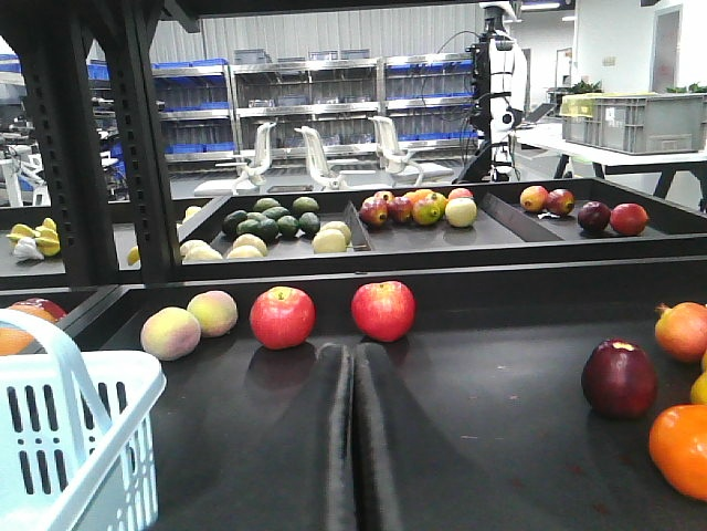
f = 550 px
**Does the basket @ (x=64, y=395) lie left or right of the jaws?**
Left.

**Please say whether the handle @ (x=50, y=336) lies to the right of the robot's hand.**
No.

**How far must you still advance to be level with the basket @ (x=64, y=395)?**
17.1 centimetres.

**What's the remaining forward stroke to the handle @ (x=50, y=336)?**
19.2 centimetres.

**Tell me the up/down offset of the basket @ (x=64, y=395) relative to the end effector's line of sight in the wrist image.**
Down by 12.5 centimetres.

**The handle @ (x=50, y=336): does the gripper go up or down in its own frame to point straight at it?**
Down.

